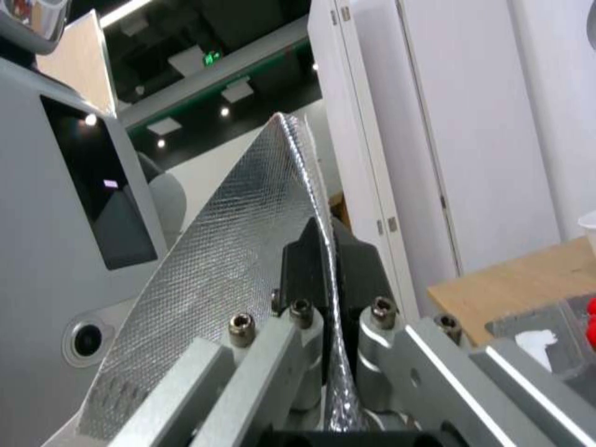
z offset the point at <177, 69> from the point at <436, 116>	2.6 m
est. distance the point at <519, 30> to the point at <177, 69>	3.7 m
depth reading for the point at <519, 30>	1.2 m
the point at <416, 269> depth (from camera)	1.3 m
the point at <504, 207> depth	1.2 m
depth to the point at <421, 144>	1.3 m
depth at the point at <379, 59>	1.3 m
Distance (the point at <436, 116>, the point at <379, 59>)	0.3 m
